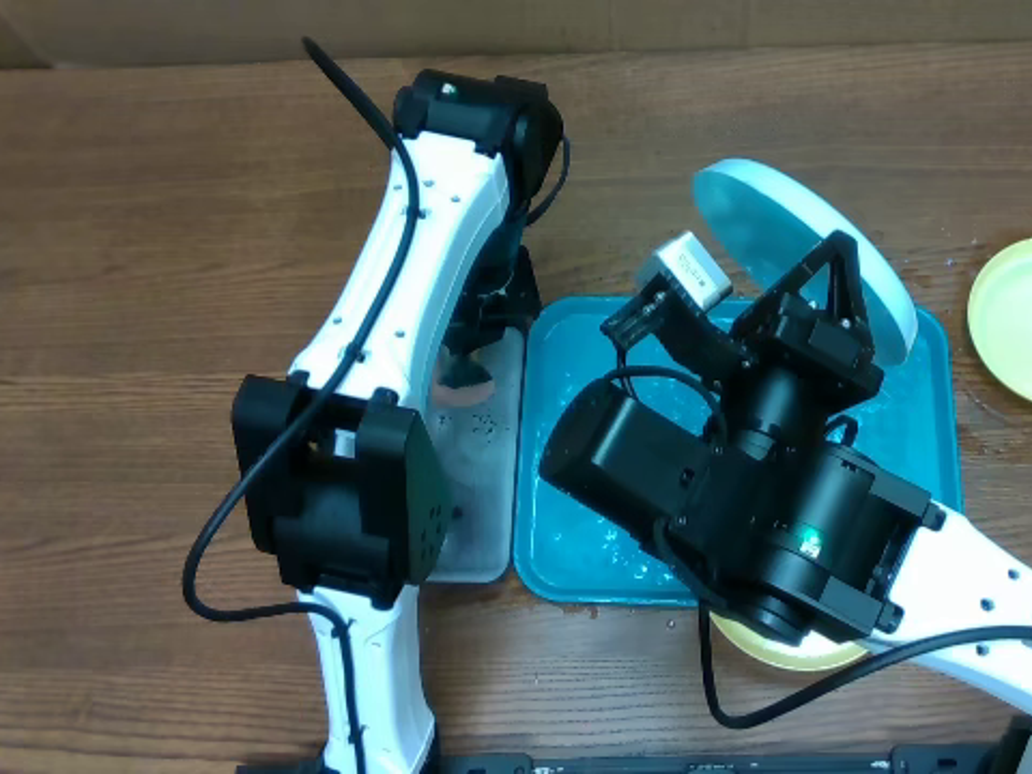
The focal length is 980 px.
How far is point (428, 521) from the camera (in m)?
0.541
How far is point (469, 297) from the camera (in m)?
0.714
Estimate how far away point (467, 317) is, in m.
0.726
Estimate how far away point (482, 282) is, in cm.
70.0
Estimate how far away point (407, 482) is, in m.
0.491
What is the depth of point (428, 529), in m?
0.544
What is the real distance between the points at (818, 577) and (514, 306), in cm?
40.6
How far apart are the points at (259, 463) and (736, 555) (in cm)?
25.2
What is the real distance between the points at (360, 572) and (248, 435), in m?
0.100
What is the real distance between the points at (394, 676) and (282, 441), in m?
0.201
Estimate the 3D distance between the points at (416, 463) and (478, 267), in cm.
23.3
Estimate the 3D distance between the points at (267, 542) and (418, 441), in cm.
11.4
